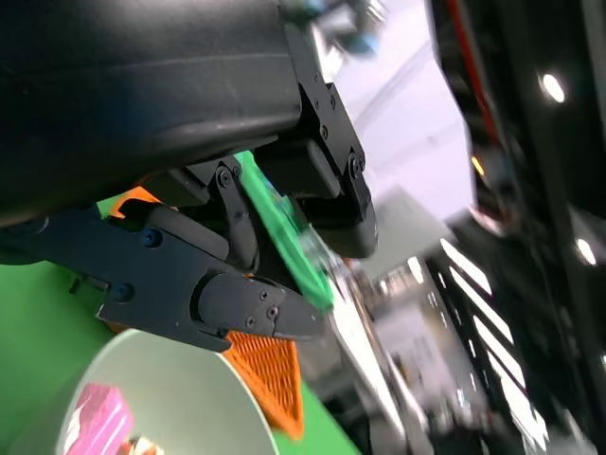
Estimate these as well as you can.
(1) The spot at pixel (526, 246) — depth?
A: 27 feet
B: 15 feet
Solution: B: 15 feet
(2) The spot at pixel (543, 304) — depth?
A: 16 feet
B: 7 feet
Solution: A: 16 feet
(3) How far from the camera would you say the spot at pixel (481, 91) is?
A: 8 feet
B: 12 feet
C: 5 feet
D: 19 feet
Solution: B: 12 feet
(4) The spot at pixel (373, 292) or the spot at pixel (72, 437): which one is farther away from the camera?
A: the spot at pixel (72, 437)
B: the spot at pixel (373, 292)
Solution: B: the spot at pixel (373, 292)
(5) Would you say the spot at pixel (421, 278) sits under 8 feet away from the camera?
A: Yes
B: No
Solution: B: No
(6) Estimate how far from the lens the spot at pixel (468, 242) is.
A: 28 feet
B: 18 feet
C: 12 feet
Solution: B: 18 feet
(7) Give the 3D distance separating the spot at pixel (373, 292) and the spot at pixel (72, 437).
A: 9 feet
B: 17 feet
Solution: B: 17 feet
